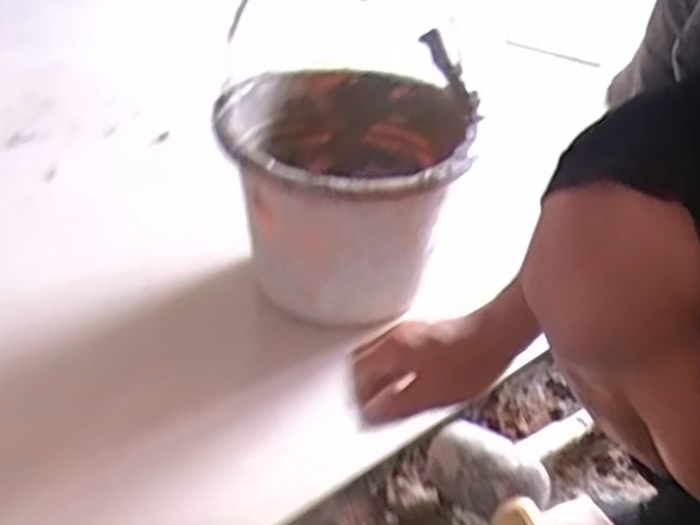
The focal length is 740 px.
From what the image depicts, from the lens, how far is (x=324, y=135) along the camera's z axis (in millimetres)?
827

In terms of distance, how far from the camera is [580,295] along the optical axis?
0.286 meters

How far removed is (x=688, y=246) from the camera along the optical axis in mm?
251

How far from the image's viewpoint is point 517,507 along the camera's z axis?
49.9 centimetres

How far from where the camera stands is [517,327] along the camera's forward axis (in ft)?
1.675

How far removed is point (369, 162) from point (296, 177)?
0.262 metres

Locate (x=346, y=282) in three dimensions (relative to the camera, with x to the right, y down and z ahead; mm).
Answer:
(-3, 18, 686)

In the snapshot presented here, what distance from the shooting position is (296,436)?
632 mm

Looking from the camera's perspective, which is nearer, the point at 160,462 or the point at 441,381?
the point at 441,381

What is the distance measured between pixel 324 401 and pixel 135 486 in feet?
0.565

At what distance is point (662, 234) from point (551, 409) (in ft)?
1.536

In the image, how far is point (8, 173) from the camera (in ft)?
3.495

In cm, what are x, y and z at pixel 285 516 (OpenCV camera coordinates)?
(-4.9, 19.1, 55.8)

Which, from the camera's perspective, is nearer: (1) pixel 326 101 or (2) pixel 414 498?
(2) pixel 414 498

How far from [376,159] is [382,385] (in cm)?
38.5

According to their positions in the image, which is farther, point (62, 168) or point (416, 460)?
point (62, 168)

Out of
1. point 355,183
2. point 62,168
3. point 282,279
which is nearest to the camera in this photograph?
point 355,183

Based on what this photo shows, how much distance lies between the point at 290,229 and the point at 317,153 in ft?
0.614

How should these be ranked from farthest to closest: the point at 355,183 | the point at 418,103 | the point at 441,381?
the point at 418,103
the point at 355,183
the point at 441,381

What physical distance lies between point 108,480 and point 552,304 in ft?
1.372

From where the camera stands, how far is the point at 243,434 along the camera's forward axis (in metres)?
0.635

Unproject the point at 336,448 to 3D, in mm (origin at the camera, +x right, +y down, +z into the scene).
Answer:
(-11, 154, 611)

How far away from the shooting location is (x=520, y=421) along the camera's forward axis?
2.230 feet
